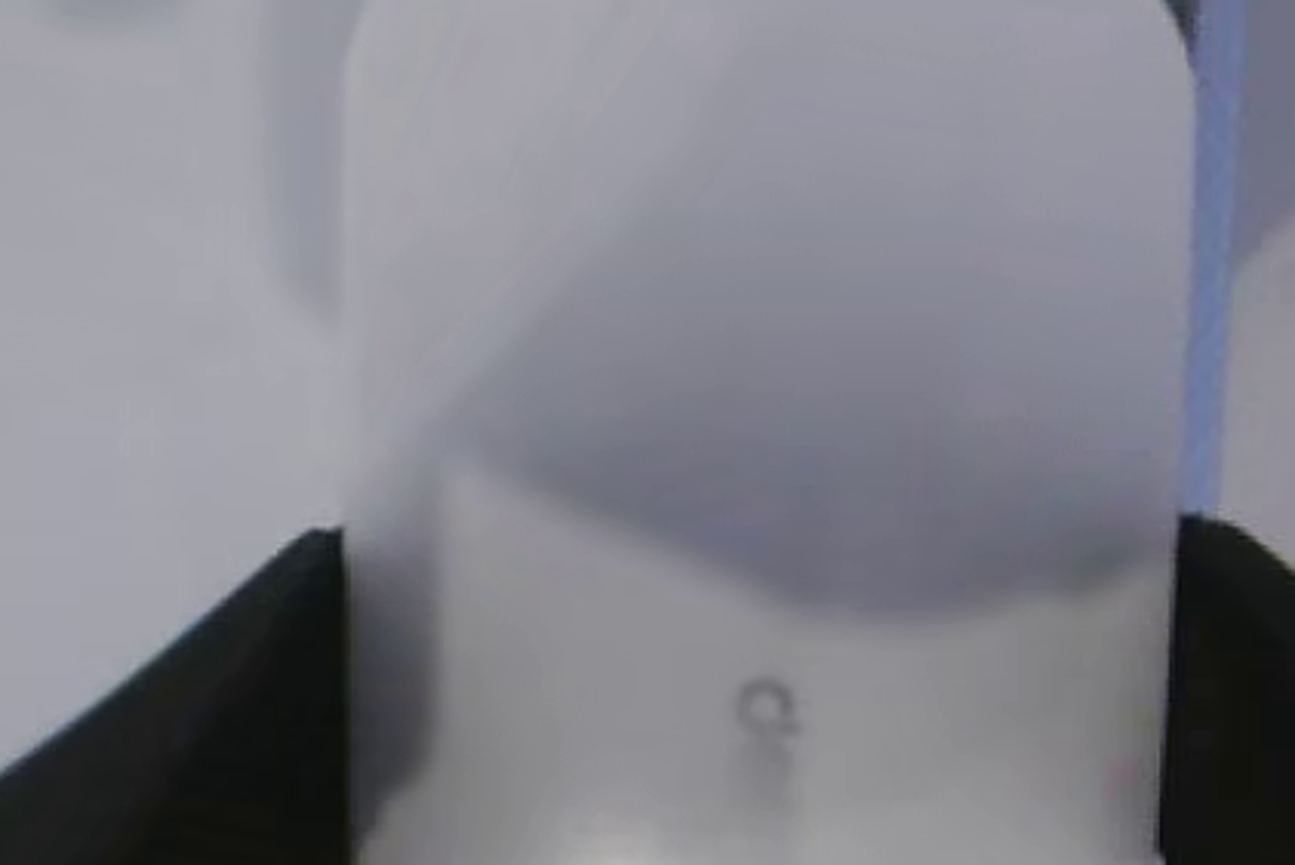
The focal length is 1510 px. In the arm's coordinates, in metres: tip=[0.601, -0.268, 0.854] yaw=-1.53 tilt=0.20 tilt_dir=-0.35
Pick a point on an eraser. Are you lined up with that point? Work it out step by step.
Eraser: pixel (770, 392)
Spot straight below the gripper: (761, 617)
Error right in the picture ≈ 0.000 m
Error up in the picture ≈ 0.021 m
Picture right, in the arm's axes = (cos(yaw), sin(yaw)) = (cos(-1.53), sin(-1.53)) = (0.041, -0.999)
Picture up, in the arm's axes = (-sin(yaw), cos(yaw)) = (0.999, 0.041)
Move = error right × picture right + error up × picture up = 0.000 × (0.041, -0.999) + 0.021 × (0.999, 0.041) = (0.021, 0.001) m
New position = tip + move = (0.601, -0.268) + (0.021, 0.001) = (0.622, -0.267) m
Length of the move = √(0.021² + 0.001²) = 0.021 m
Lined up (within 0.02 m)? 0.021 ≥ 0.02, so no
